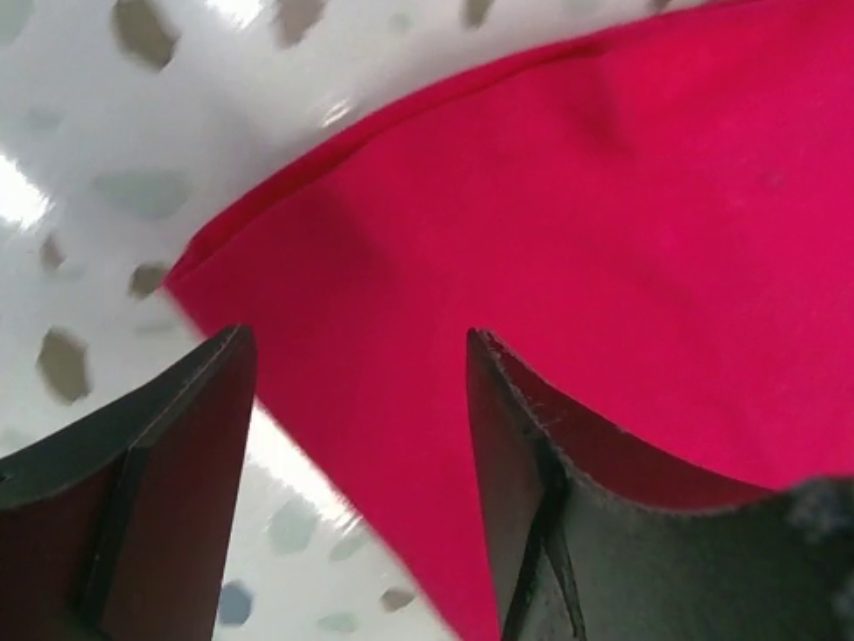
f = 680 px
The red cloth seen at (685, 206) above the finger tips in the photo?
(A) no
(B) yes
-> (B)
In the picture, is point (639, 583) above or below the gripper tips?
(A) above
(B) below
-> (B)
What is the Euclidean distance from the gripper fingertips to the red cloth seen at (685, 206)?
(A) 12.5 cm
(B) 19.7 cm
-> (A)
